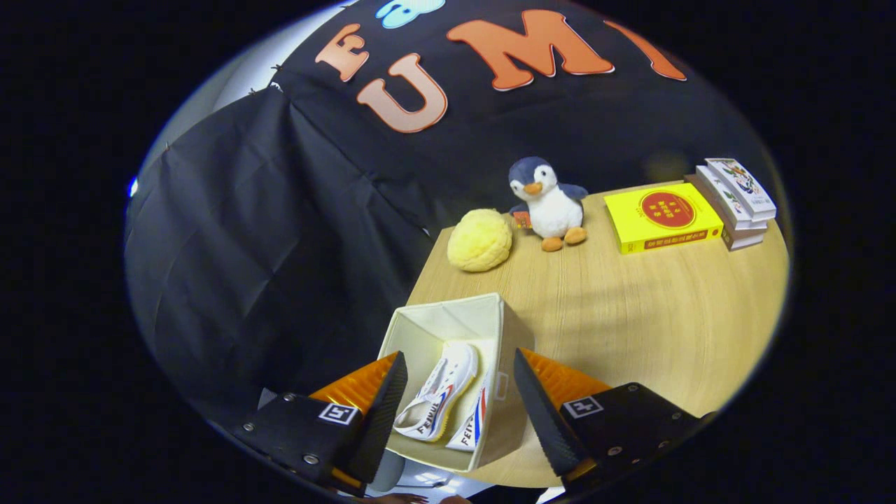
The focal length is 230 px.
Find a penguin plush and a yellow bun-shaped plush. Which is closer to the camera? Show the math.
Penguin plush: at (547, 203), depth ≈ 47.4 cm
Yellow bun-shaped plush: at (480, 240), depth ≈ 54.1 cm
Compare the depths: 47.4 < 54.1
Closer to the camera: penguin plush
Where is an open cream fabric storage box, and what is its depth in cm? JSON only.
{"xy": [483, 318], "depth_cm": 35.9}
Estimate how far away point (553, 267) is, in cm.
47.7
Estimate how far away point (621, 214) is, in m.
0.421
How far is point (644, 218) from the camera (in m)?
0.371
